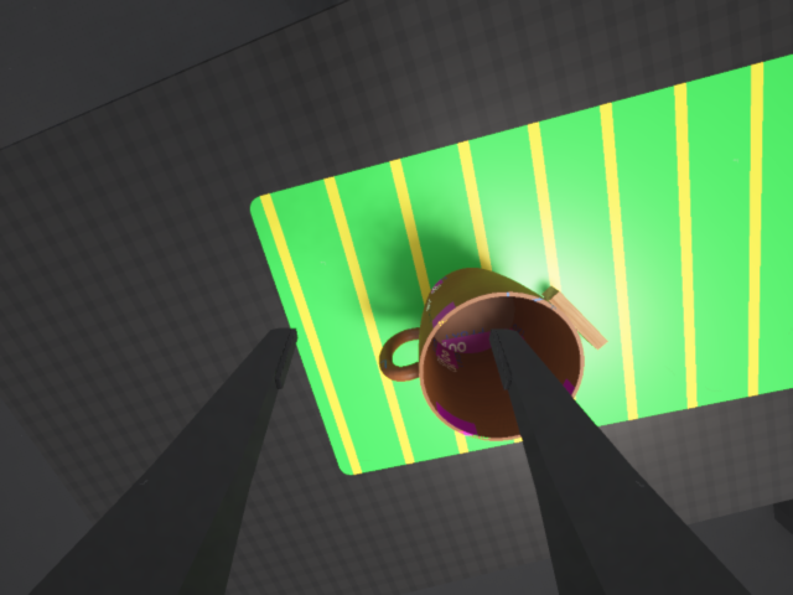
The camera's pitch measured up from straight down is 17 deg.
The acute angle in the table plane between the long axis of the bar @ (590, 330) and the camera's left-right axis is 44 deg.
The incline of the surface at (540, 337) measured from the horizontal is 85 deg.
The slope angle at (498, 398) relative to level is 86 deg.
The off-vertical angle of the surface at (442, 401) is 2 deg.
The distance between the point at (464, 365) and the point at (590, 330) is 4 inches.
